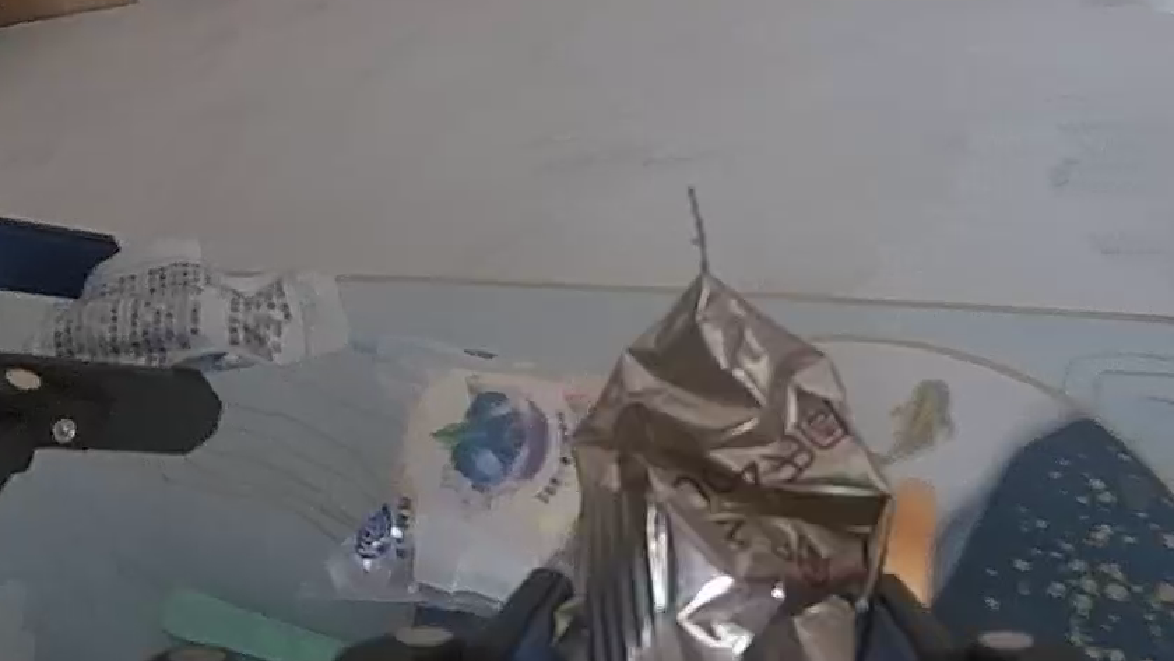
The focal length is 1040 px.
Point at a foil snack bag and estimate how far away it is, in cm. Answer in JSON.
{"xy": [731, 495], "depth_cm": 12.8}
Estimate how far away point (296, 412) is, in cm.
35.8
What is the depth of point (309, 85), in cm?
54.4
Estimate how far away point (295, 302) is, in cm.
22.1
